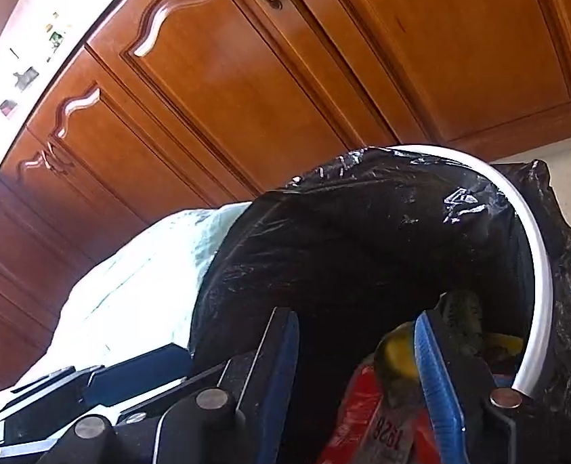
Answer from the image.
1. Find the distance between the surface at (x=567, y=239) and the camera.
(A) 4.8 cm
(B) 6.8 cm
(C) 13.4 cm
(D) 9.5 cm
C
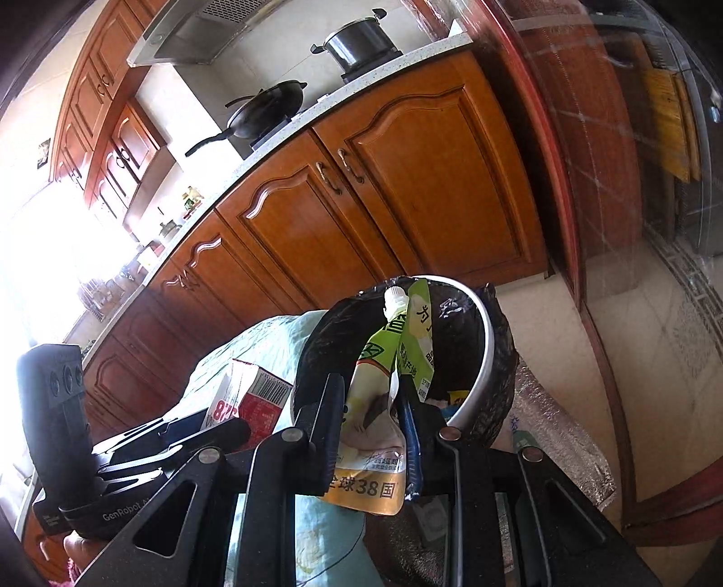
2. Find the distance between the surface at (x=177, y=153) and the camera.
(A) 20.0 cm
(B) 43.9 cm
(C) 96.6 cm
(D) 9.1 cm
C
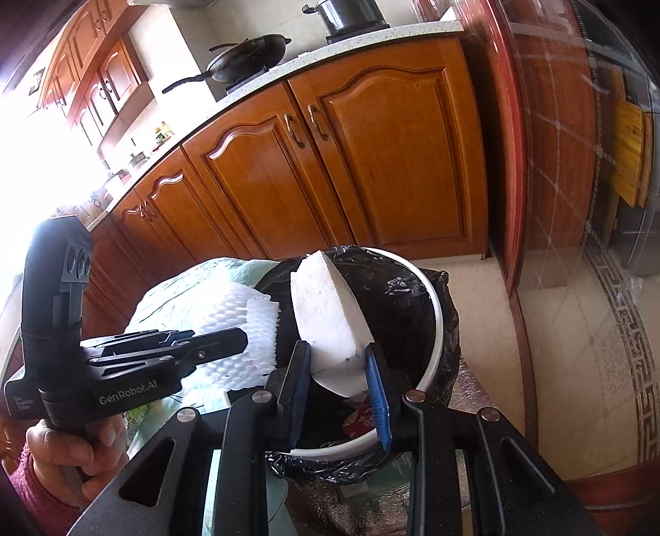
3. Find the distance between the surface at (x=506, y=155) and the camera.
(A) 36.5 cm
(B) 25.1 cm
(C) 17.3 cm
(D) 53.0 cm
D
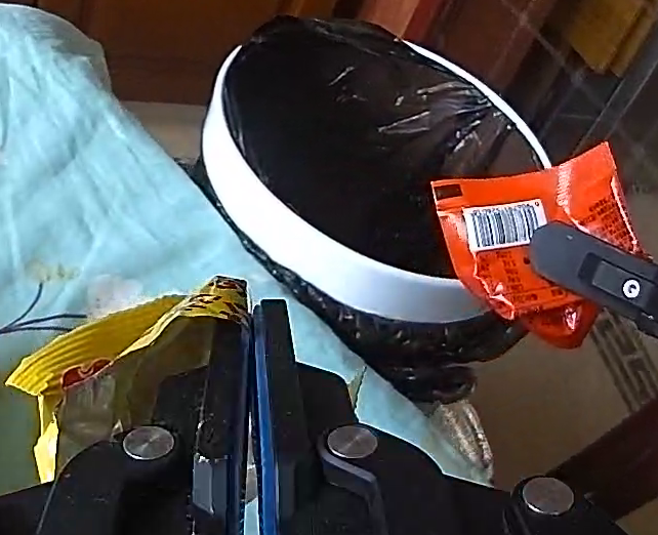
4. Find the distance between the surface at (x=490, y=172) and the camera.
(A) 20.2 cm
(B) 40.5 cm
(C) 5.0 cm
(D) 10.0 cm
B
